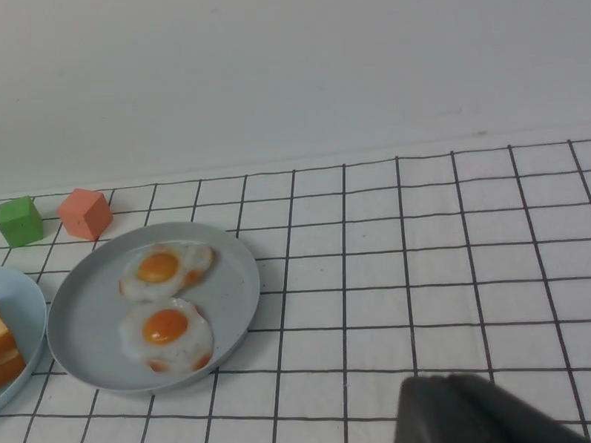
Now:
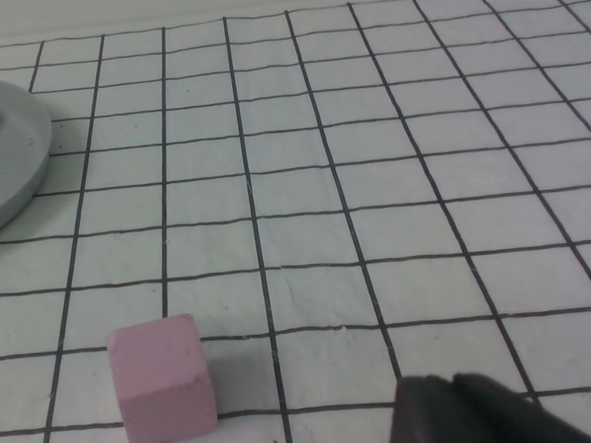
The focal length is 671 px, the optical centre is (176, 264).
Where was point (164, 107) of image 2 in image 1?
[345, 252]
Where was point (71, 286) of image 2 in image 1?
[277, 416]
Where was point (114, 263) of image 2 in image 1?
[308, 399]
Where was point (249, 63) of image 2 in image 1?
[417, 209]
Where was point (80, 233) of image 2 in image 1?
[282, 369]
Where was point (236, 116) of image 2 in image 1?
[404, 265]
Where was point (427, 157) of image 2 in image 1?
[563, 324]
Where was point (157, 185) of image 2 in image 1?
[339, 330]
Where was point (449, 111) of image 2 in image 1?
[588, 276]
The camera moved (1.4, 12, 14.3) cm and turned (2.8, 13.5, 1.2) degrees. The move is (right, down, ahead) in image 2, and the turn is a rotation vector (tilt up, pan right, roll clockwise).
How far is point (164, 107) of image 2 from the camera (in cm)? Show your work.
In image 1: (345, 252)
Lens distortion: small
With the camera's turn undone = (345, 252) rotated by (-2.8, -13.5, -1.2) degrees = (184, 283)
Shift in y = 283 - 107 = 176 px
Pixels from centre = 283 - 264 = 19 px
Depth = (focal length * move down - pixels from centre * move ahead) / shift = (671 * 12 - 19 * 14.3) / 176 = (8052 - 271.7) / 176 = 7780.3 / 176 = 44.2 cm
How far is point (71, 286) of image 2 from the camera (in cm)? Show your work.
In image 1: (277, 416)
Lens distortion: small
With the camera's turn undone = (277, 416) rotated by (-2.8, -13.5, -1.2) degrees = (122, 449)
Shift in y = 449 - 286 = 163 px
Pixels from centre = 449 - 264 = 185 px
Depth = (focal length * move down - pixels from centre * move ahead) / shift = (671 * 12 - 185 * 14.3) / 163 = (8052 - 2645.5) / 163 = 5406.5 / 163 = 33.2 cm
